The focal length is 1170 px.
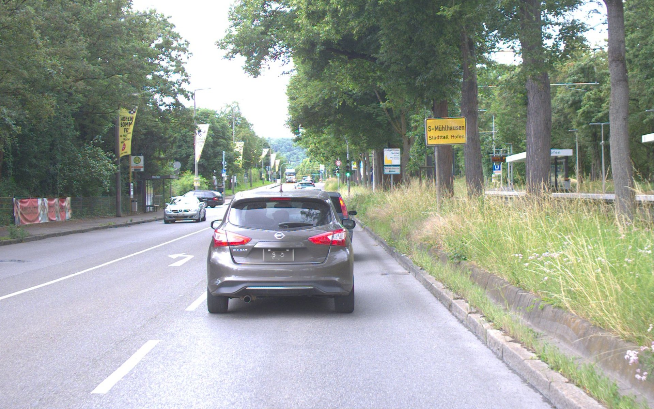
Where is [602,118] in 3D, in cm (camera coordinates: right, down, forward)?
(1780, -524, 7490)

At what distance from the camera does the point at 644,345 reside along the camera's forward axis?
26.6 feet

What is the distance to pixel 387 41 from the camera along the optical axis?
126 ft

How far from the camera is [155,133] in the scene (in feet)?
256

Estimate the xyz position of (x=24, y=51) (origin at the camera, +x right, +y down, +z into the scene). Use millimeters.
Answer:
(-9677, -4756, 37547)

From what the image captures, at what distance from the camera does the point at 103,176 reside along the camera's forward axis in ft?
195

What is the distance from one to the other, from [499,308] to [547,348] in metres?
2.34

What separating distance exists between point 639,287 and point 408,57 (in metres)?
27.5

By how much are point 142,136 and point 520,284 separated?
173 feet

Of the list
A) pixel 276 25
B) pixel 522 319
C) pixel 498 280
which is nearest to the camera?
pixel 522 319

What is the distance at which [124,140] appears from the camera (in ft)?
232

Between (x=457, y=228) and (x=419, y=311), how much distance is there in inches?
229

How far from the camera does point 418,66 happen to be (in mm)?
41602

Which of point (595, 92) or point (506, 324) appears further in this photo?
point (595, 92)

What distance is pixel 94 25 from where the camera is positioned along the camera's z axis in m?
52.3

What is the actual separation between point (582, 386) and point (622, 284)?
1985 mm

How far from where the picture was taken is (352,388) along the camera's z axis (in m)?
8.92

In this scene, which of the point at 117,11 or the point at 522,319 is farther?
the point at 117,11

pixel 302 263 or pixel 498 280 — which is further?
pixel 498 280

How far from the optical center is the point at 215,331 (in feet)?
40.6

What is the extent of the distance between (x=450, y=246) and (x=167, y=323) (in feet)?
28.3

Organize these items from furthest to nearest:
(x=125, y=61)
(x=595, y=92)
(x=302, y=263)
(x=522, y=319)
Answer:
(x=595, y=92) > (x=125, y=61) > (x=302, y=263) > (x=522, y=319)

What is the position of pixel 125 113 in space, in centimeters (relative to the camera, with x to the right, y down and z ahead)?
(-1046, -453, 6119)
